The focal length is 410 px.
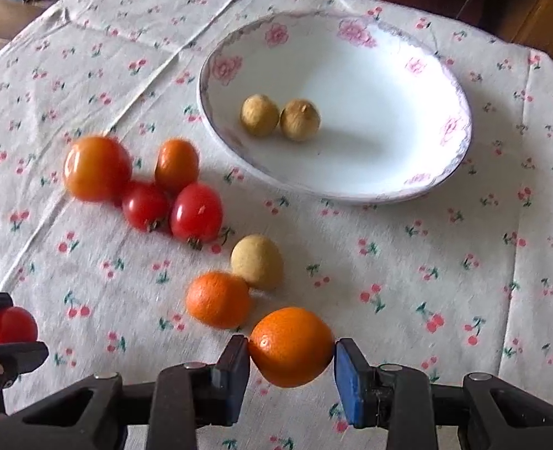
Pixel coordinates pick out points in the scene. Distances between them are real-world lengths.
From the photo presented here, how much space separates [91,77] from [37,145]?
76 millimetres

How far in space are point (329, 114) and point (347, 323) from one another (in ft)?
0.485

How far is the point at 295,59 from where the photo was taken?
30.4cm

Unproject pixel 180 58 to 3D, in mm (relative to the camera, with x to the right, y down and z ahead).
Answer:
(-79, -137, 313)

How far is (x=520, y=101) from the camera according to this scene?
31.2 centimetres

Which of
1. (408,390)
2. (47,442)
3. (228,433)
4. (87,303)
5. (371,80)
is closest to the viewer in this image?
(47,442)

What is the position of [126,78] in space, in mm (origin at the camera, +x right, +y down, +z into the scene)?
(-120, -119, 302)

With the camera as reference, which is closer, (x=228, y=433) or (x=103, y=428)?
(x=103, y=428)

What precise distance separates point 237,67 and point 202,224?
0.132m

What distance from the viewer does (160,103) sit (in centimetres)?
29.0

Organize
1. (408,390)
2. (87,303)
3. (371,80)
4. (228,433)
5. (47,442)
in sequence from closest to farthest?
(47,442), (408,390), (228,433), (87,303), (371,80)

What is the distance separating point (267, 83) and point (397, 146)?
10.4cm

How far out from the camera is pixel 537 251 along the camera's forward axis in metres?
0.247

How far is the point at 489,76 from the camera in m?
0.320

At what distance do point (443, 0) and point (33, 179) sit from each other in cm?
49.1

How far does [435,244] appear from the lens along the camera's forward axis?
24.6 cm

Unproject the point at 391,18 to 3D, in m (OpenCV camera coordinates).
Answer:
(0.106, -0.197, 0.345)

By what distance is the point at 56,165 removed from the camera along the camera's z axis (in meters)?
0.257

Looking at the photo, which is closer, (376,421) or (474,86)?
(376,421)

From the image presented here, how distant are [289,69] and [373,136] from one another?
0.084 m

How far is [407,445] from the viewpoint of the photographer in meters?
0.062

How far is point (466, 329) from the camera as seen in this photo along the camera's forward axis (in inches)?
8.66

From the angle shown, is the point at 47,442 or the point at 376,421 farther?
the point at 376,421
